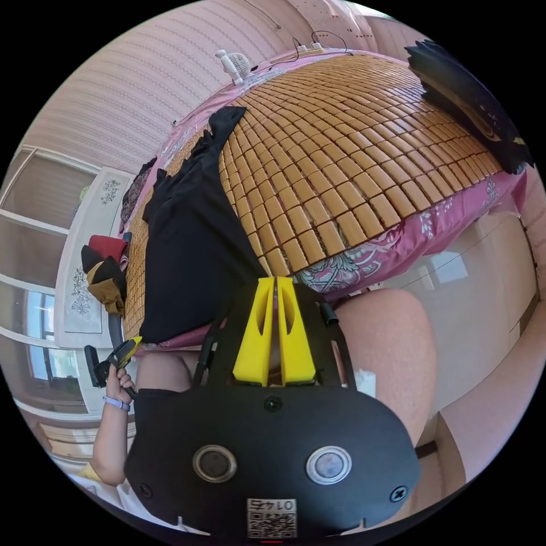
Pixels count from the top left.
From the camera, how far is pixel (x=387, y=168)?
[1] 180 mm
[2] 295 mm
1
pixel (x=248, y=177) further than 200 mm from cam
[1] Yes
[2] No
1
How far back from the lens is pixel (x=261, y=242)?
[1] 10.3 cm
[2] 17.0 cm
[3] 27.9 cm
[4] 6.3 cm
3
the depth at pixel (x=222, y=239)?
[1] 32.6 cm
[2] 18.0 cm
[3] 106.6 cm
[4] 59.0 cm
1
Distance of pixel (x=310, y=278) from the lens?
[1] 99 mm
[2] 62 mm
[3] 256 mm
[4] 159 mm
3
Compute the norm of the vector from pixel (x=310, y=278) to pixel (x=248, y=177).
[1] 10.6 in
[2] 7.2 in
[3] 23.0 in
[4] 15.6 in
1
